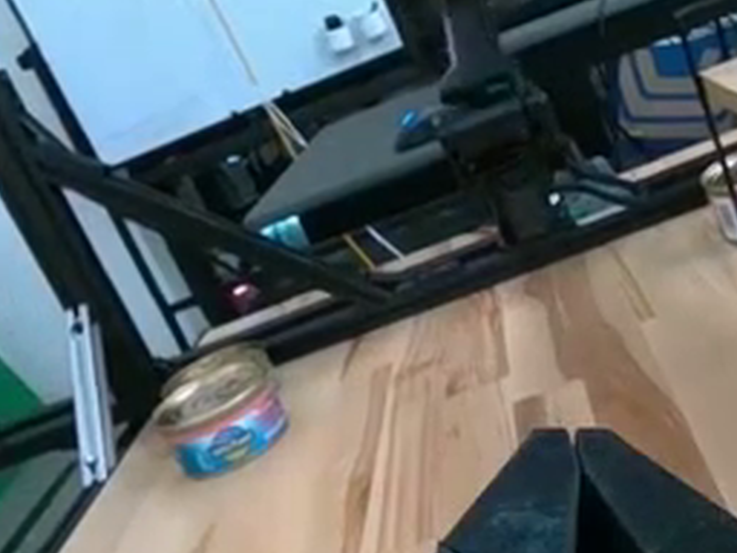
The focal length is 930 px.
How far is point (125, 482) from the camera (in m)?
0.68
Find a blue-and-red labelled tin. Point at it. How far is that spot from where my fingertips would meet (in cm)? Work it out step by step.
Where the fingertips would meet: at (582, 464), depth ≈ 10.9 cm
Blue-and-red labelled tin: at (223, 419), depth ≈ 62.7 cm
Ahead = object depth − fingertip depth = 62.7 − 10.9 = 51.8 cm
Right of the fingertips ≈ -19.2 cm
Down from the fingertips ≈ 5.8 cm
Distance = √(ahead² + right² + down²) = √(51.8² + (-19.2)² + 5.8²) = 55.5 cm
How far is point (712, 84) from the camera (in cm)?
44.6
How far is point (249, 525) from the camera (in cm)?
54.4
